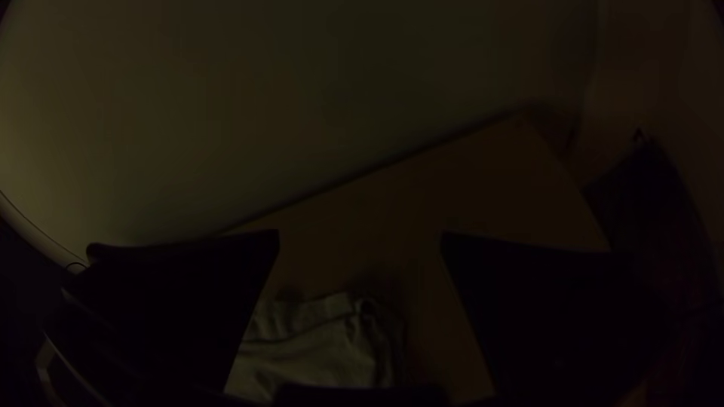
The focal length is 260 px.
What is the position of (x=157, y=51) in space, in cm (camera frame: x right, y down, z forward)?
(-24.2, -14.3, 21.1)

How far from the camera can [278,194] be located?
1.517 feet

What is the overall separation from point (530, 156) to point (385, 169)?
0.757 feet

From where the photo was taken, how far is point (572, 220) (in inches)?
9.82

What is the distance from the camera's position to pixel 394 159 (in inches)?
17.61

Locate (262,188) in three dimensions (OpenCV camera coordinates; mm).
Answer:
(-176, 29, 440)

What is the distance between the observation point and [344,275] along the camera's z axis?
33.9 cm

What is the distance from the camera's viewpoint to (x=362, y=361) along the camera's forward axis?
0.842 ft

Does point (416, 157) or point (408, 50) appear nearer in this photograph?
point (408, 50)

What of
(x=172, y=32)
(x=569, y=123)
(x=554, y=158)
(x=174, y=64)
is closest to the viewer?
(x=172, y=32)

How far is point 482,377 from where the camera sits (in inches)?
7.75

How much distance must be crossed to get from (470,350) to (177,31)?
19.25 inches

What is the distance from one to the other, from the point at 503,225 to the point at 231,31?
39.9 centimetres

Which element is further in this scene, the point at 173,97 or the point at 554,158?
the point at 554,158

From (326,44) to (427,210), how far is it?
252mm

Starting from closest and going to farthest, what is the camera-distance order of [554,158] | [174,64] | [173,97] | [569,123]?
[174,64]
[173,97]
[554,158]
[569,123]

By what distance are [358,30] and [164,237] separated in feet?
2.16

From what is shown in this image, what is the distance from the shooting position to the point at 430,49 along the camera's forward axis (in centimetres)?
29.8

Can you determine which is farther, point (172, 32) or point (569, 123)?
point (569, 123)

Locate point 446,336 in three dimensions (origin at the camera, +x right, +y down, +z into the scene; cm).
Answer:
(10.0, 19.1, 24.4)

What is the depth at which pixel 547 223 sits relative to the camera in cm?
26.5

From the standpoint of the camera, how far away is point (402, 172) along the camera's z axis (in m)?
0.40

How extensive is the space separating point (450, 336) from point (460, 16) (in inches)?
15.24
